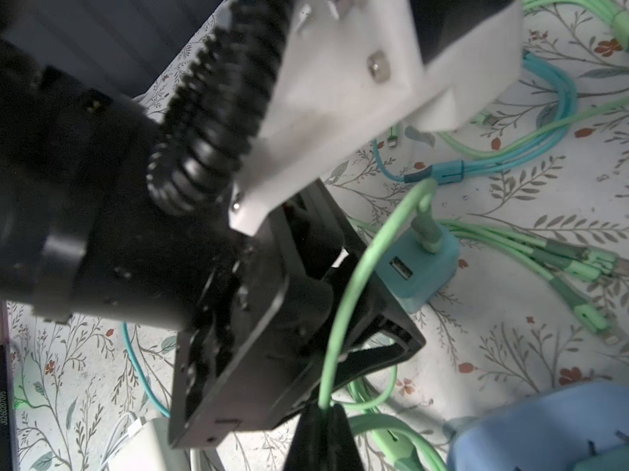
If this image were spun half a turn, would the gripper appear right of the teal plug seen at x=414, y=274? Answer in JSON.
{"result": "yes"}

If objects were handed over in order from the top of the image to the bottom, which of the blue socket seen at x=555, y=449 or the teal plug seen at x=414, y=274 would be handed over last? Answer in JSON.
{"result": "the blue socket"}

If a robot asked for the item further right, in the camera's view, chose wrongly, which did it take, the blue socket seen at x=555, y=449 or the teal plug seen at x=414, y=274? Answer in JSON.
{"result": "the teal plug"}

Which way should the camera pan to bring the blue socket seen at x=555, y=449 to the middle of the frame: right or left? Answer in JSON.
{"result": "right"}

